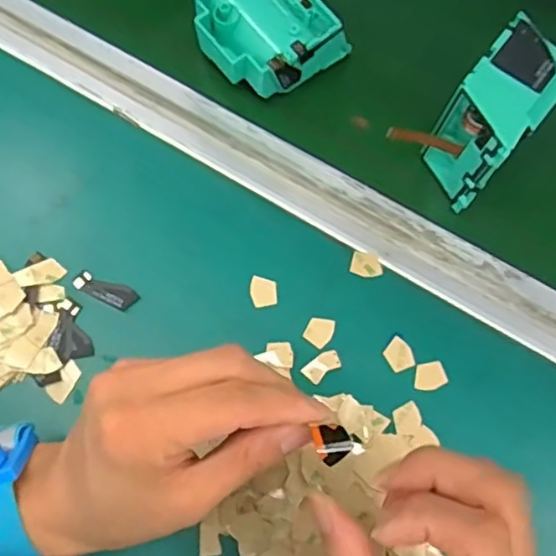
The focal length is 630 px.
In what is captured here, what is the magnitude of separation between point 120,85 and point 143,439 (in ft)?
0.817

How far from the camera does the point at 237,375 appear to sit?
0.238m

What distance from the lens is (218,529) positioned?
0.316 m

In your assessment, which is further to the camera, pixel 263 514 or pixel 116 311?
pixel 116 311

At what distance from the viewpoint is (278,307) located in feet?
1.162

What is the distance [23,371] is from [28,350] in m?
0.012

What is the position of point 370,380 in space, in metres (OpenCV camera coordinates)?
(0.050, 0.056, 0.346)

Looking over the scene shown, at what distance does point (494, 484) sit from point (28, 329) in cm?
24.4

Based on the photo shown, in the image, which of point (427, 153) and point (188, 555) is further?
point (427, 153)

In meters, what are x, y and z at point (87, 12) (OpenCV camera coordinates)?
(-0.133, -0.185, 0.448)

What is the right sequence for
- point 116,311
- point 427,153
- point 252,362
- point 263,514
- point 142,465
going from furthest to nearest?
point 427,153, point 116,311, point 263,514, point 252,362, point 142,465

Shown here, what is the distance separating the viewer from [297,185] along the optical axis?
37.6 cm

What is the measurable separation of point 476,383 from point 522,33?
18.1 centimetres

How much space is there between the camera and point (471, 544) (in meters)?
0.200

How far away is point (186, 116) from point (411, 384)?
0.671 ft

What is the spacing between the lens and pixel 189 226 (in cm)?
36.4

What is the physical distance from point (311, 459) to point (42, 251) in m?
0.189

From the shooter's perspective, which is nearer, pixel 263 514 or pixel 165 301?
pixel 263 514

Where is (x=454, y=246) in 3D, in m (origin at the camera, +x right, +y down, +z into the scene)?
(0.101, -0.017, 0.374)

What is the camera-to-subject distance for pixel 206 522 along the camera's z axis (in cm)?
31.8

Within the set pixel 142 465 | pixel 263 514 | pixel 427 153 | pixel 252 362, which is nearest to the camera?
pixel 142 465

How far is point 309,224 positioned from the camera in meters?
0.369

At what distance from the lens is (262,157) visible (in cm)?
38.1
